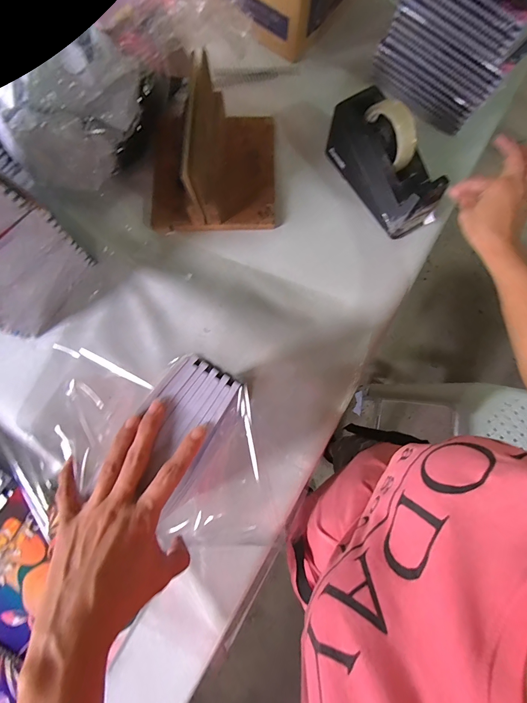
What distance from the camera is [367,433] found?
64.8 cm

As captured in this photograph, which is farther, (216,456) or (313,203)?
(313,203)

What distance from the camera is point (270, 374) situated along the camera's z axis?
0.476m

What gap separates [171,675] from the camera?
1.323 feet

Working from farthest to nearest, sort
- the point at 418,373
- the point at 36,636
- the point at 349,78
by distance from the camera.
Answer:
the point at 418,373 → the point at 349,78 → the point at 36,636

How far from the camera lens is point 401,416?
1209 millimetres

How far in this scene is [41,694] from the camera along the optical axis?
0.600ft

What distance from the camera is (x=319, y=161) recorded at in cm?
54.9

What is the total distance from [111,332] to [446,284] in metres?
1.314

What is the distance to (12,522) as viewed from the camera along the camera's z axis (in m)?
0.421

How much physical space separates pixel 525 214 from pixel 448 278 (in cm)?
105.4

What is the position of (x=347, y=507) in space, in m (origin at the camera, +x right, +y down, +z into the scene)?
(0.103, 0.192, 0.395)

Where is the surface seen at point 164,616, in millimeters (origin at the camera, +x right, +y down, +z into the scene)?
(-124, 331, 402)

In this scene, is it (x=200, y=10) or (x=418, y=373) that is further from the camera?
(x=418, y=373)

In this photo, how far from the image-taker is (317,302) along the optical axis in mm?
504

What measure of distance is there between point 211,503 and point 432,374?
1.121 m

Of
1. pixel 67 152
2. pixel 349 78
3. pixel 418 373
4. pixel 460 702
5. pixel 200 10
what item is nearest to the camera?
pixel 460 702

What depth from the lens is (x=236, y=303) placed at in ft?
1.642

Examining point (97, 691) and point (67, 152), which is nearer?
point (97, 691)

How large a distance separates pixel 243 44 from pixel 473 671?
0.744 metres

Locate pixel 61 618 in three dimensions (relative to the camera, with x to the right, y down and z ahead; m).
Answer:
(-0.127, 0.168, 0.202)

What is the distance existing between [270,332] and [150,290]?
20.0cm

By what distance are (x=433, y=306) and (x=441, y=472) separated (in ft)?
4.203
